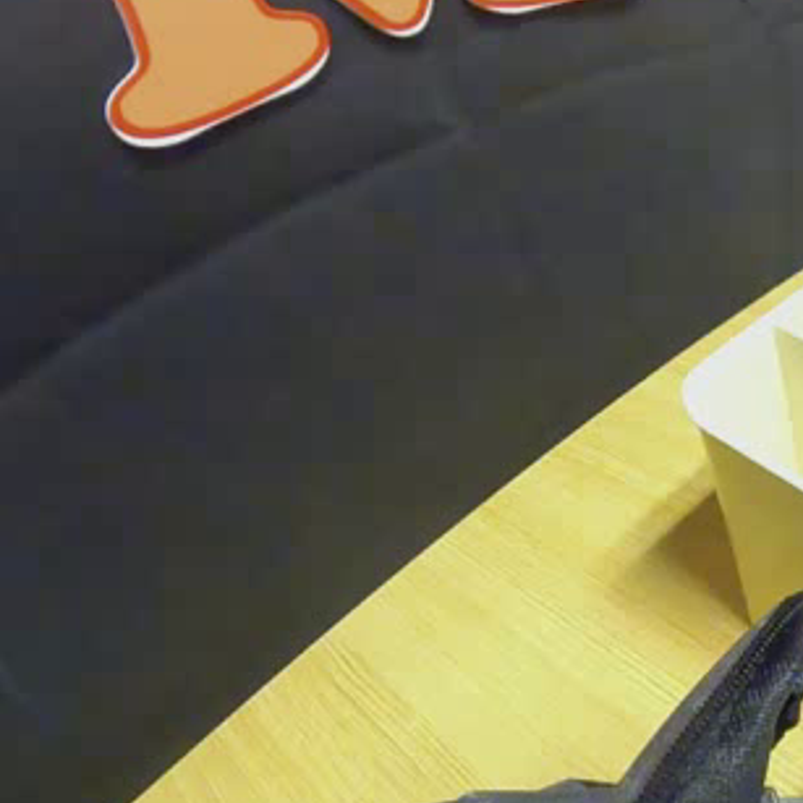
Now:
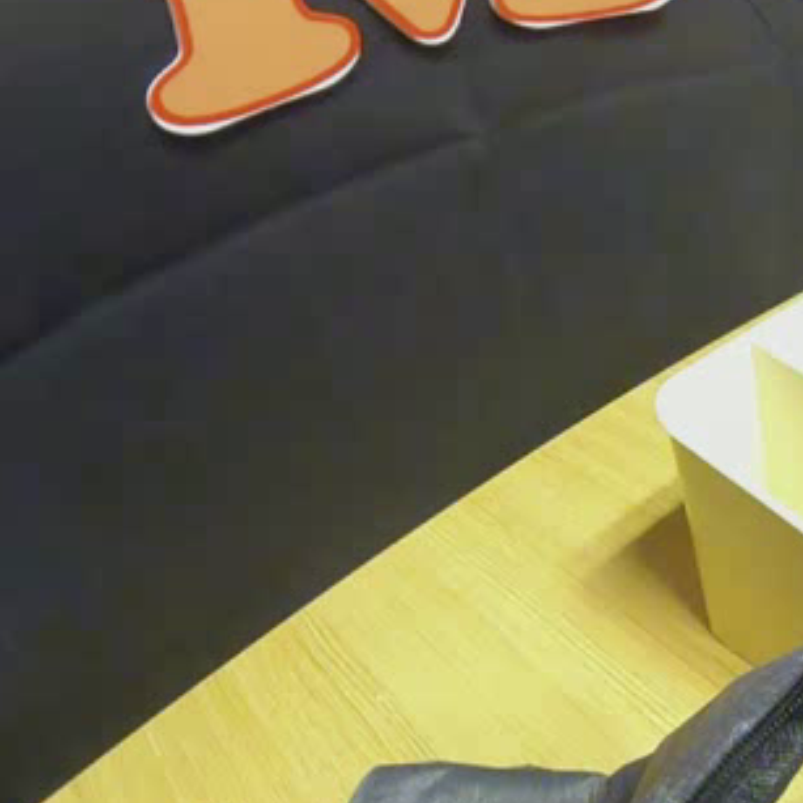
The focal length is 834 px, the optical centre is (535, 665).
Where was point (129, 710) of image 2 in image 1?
[154, 754]
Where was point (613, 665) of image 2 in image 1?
[654, 672]
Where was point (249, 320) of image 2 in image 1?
[238, 340]
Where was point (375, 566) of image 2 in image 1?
[395, 586]
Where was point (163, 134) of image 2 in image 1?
[126, 149]
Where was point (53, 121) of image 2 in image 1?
[9, 145]
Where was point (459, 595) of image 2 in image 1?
[486, 610]
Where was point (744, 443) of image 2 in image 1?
[773, 428]
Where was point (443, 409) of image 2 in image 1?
[450, 418]
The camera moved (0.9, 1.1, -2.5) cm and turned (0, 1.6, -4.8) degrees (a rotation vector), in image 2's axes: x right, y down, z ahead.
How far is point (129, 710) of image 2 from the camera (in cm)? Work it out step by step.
Match in image 1: (154, 754)
Lens distortion: too large to triangulate
Estimated depth ≈ 57.5 cm
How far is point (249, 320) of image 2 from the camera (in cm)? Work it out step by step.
Match in image 1: (238, 340)
Lens distortion: too large to triangulate
Estimated depth ≈ 41.8 cm
